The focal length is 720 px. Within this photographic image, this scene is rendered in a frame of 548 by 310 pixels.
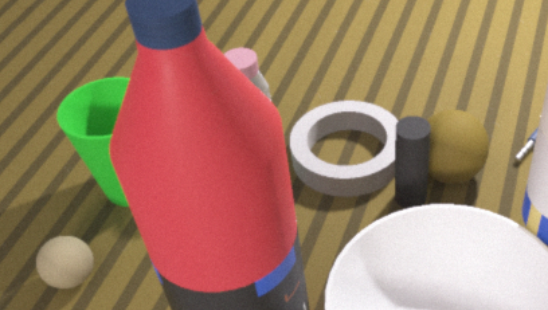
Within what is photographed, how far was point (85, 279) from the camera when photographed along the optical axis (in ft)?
1.992

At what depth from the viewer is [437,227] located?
55.7cm

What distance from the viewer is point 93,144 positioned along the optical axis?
24.00 inches

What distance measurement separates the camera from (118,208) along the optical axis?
676mm

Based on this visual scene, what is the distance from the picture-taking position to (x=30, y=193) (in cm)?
70.4

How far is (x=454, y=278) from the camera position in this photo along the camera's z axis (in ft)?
1.833

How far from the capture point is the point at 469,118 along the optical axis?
2.025 feet

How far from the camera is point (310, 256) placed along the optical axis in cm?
60.8

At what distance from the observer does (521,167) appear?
0.655 meters
